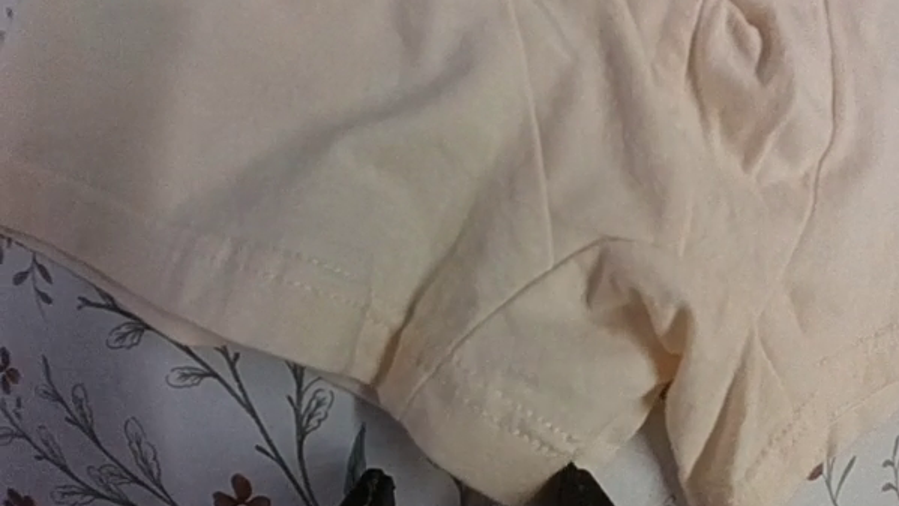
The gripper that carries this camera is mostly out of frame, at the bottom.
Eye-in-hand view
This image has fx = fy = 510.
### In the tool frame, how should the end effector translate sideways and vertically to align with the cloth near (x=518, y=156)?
Right 1 centimetre; up 6 centimetres.

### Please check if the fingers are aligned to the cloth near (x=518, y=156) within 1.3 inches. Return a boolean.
False

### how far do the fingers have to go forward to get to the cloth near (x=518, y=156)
4 centimetres.

